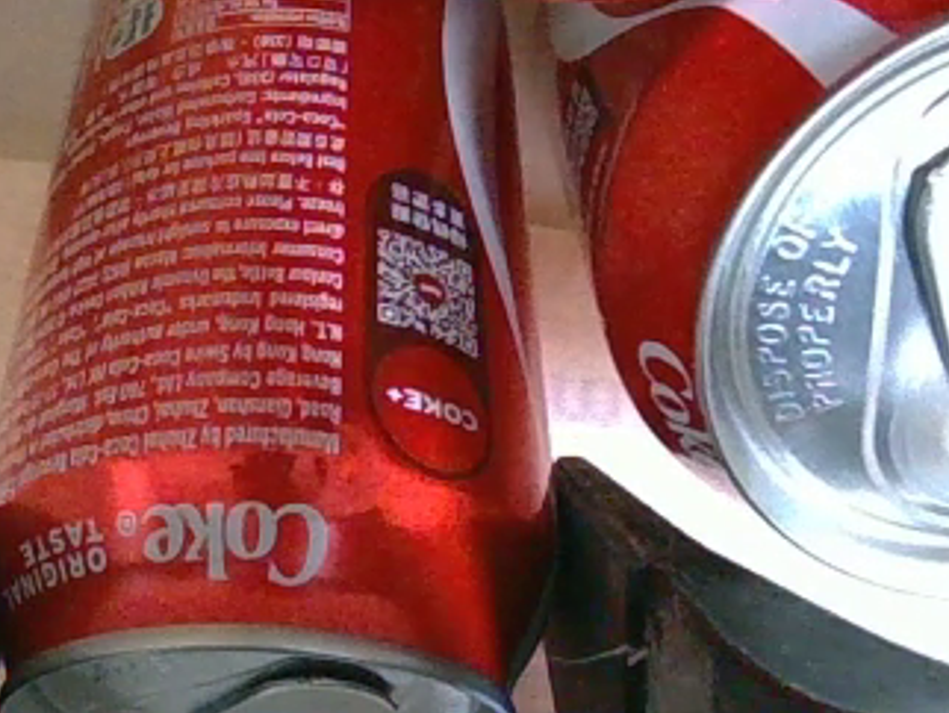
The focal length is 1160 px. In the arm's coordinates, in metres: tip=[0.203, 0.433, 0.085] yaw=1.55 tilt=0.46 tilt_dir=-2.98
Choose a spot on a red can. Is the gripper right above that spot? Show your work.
Red can: at (697, 89)
Spot straight below the gripper: (304, 461)
Offset right in the image ~ 0.037 m
Offset up in the image ~ 0.057 m
Image right, in the arm's axes = (cos(yaw), sin(yaw)) = (cos(1.55), sin(1.55)) = (0.021, 1.000)
Image up, in the arm's axes = (-sin(yaw), cos(yaw)) = (-1.000, 0.021)
Move = offset right * image right + offset up * image up = 0.037 * (0.021, 1.000) + 0.057 * (-1.000, 0.021) = (-0.056, 0.038) m
Target = tip + move = (0.203, 0.433) + (-0.056, 0.038) = (0.147, 0.471) m
Length of the move = sqrt((-0.056)**2 + 0.038**2) = 0.068 m
Lined up (within 0.02 m)? 0.068 >= 0.02, so no
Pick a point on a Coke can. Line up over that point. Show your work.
Coke can: at (263, 528)
Spot straight below the gripper: (304, 461)
Offset right in the image ~ 0.002 m
Offset up in the image ~ 0.021 m, after correcting for the viewing angle (in raw pixels, the point is below the landing spot)
Image right, in the arm's axes = (cos(yaw), sin(yaw)) = (cos(1.55), sin(1.55)) = (0.021, 1.000)
Image up, in the arm's axes = (-sin(yaw), cos(yaw)) = (-1.000, 0.021)
Move = offset right * image right + offset up * image up = 0.002 * (0.021, 1.000) + 0.021 * (-1.000, 0.021) = (-0.021, 0.002) m
Target = tip + move = (0.203, 0.433) + (-0.021, 0.002) = (0.182, 0.435) m
Length of the move = sqrt((-0.021)**2 + 0.002**2) = 0.021 m
Lined up before moving (within 0.02 m)? 0.021 >= 0.02, so no
